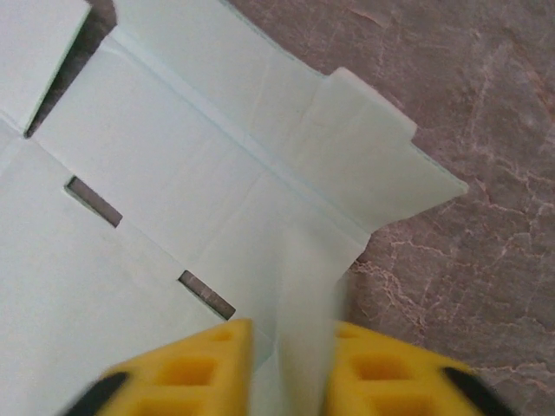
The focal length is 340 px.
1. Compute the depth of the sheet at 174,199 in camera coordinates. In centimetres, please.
10.3cm.
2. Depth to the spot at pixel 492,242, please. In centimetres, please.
10.2cm.
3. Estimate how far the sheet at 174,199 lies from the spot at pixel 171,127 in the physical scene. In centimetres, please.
2.2cm.
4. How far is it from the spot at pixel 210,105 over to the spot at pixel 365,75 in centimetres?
4.7cm.
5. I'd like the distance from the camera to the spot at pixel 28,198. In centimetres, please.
10.5cm.
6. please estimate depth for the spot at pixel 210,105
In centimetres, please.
10.0cm.
